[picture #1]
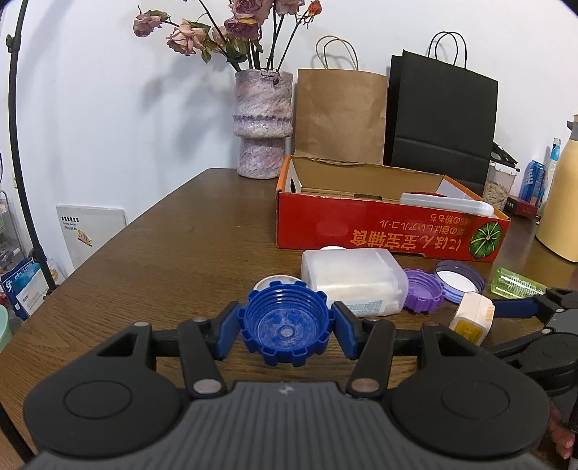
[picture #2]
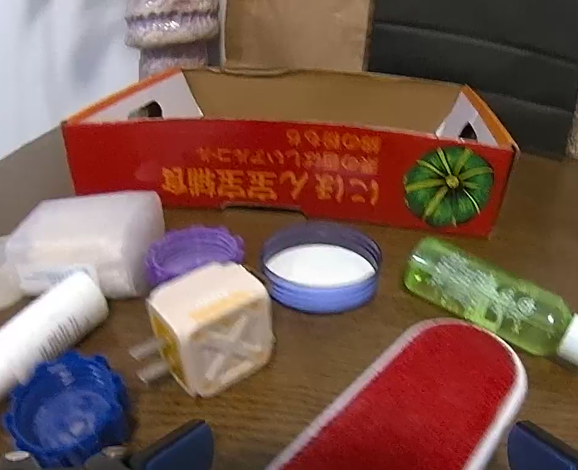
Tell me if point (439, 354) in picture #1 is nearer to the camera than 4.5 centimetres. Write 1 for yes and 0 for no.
0

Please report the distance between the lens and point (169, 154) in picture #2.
About 30.7 centimetres.

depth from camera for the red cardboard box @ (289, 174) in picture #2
Roughly 29.9 centimetres from the viewpoint.

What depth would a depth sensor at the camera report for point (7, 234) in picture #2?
I'd say 31.8 centimetres.

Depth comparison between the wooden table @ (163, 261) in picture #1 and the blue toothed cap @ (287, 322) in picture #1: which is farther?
The wooden table is more distant.

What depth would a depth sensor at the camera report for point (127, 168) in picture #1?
Roughly 71.7 centimetres.

